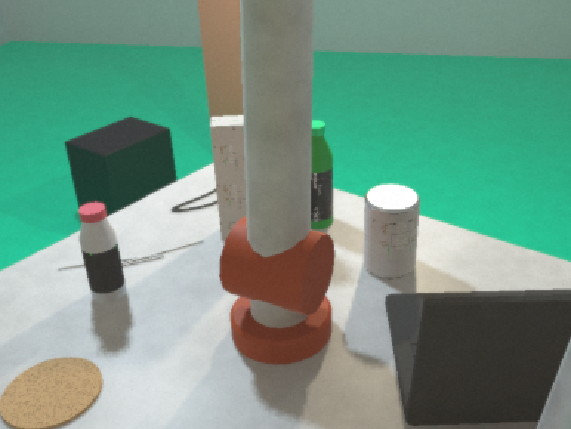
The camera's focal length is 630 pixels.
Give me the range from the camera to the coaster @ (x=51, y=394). 70.0 cm
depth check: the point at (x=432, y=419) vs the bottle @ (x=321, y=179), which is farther the bottle @ (x=321, y=179)
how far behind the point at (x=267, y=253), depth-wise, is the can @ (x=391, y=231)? 13.3 cm
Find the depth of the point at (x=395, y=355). 71.0 cm
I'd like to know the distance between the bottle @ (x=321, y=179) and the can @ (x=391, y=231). 16.3 cm
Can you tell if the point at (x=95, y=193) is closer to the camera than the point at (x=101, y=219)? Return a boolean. false
